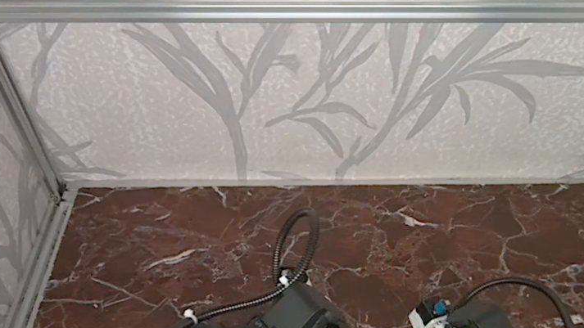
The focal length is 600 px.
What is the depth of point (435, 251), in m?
1.137
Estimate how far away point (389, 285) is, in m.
1.084
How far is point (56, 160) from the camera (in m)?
1.225
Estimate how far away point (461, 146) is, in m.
1.223
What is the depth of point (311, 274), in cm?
109.5
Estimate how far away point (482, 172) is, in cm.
127.7
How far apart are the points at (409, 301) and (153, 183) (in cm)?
59.4
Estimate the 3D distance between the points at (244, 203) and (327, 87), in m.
0.286
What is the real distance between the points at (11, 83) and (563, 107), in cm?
101.3
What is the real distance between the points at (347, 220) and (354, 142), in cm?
16.0
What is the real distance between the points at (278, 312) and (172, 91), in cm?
68.4
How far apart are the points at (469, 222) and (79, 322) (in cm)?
74.5
